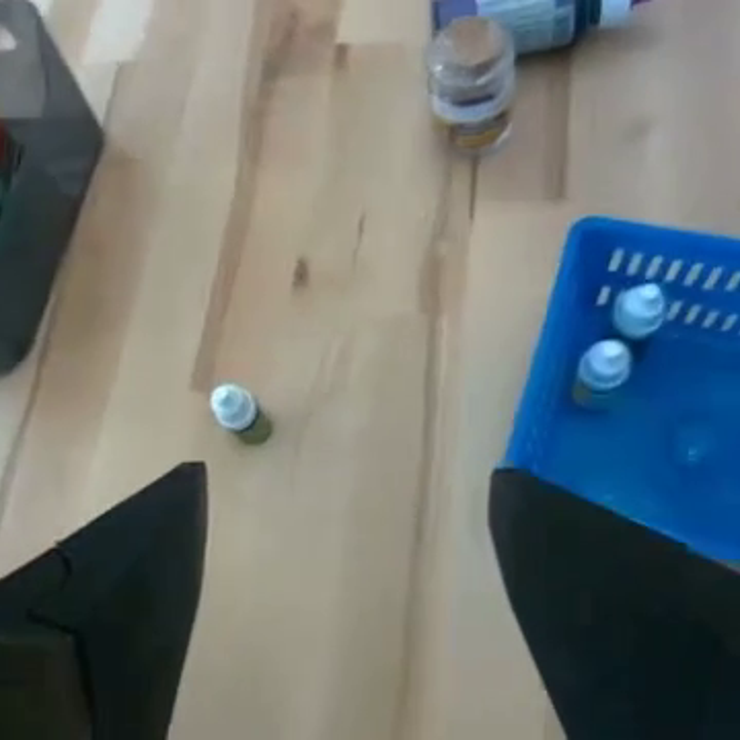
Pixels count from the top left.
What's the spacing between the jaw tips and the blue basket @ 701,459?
22.5 cm.

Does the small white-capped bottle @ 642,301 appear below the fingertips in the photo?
No.

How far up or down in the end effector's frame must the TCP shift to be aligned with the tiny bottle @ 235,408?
Down by 5.5 cm.

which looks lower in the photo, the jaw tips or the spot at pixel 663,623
The spot at pixel 663,623.

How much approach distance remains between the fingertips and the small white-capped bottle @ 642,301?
14.8 cm.

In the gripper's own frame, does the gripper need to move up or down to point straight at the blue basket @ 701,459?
Down.

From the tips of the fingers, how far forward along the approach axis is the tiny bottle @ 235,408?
17.0 cm.

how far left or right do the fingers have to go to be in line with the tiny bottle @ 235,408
Left by 3.4 cm.

